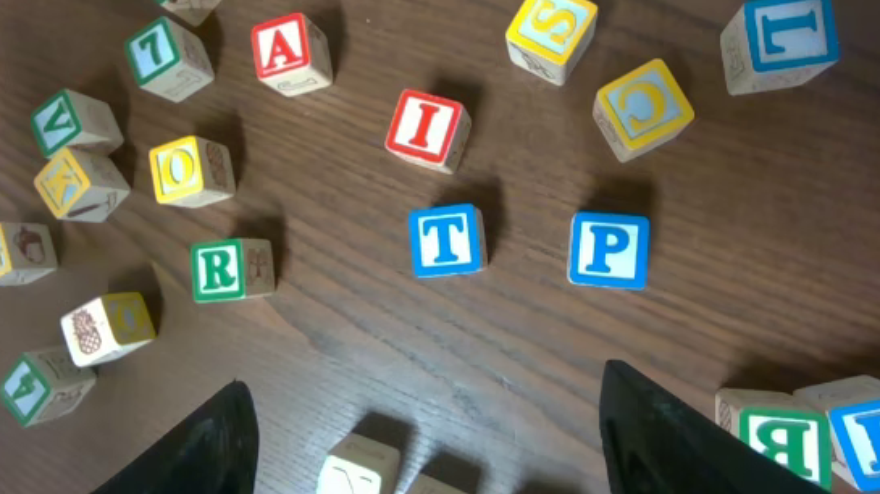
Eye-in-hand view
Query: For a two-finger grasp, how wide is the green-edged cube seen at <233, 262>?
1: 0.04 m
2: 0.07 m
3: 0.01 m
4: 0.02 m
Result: 1
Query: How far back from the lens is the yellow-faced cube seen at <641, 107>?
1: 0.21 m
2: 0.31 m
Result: 1
